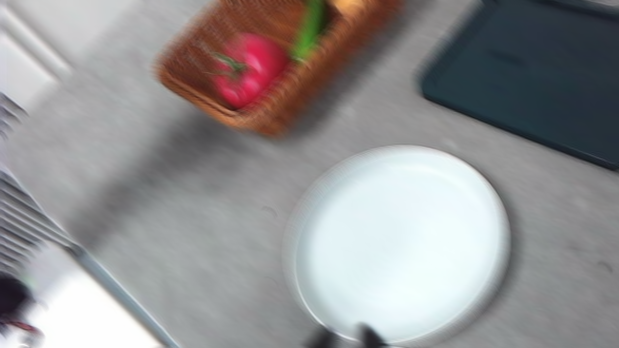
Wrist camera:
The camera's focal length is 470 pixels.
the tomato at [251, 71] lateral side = Left.
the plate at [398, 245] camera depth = 40.8 centimeters.
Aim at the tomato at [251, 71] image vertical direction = Up.
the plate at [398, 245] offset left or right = 4.5 centimeters right.
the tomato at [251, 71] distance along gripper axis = 40.6 centimeters.
